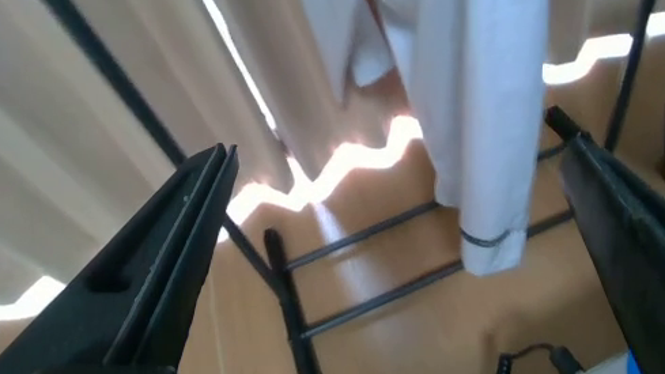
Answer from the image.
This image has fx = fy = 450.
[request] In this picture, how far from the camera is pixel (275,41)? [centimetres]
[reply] 80.2 cm.
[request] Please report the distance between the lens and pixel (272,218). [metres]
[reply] Close to 1.106 m.
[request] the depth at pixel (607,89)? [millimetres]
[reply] The camera is 1038 mm from pixel (607,89).
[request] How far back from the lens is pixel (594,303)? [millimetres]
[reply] Pixel (594,303) sits about 785 mm away.
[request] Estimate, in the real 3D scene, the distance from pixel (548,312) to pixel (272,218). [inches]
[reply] Close to 25.4 in.
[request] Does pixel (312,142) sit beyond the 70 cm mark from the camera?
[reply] Yes
